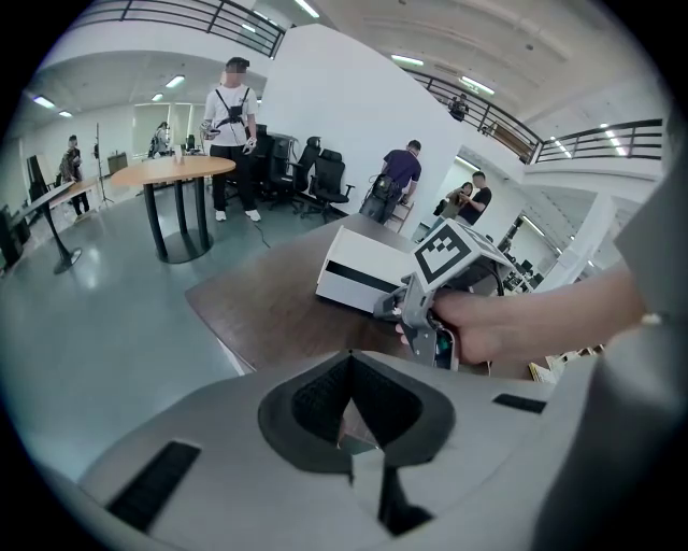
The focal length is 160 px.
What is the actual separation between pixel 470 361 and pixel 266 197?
122.28 inches

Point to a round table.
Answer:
(173, 170)

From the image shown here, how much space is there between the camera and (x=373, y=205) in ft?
6.05

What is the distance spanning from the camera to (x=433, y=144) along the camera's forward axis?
1899 millimetres

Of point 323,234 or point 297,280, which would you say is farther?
point 323,234

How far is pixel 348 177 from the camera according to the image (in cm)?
252.3

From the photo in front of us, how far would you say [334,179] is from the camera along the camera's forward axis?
2475mm

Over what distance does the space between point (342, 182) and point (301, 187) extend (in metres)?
0.72

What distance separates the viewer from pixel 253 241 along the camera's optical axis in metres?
1.60

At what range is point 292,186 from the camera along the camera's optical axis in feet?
7.35

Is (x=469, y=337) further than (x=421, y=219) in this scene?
No

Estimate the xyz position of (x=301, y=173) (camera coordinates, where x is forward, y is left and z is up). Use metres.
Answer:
(2.241, 0.708, 1.543)

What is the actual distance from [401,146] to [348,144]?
84.6cm

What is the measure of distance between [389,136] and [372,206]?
4.459ft

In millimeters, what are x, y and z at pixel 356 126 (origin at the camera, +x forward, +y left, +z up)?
(2063, -146, 2339)

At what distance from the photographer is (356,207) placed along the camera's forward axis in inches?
108.02

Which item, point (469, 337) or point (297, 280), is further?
point (297, 280)

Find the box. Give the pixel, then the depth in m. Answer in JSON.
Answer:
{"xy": [360, 273], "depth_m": 0.307}

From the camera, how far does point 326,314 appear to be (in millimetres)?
290
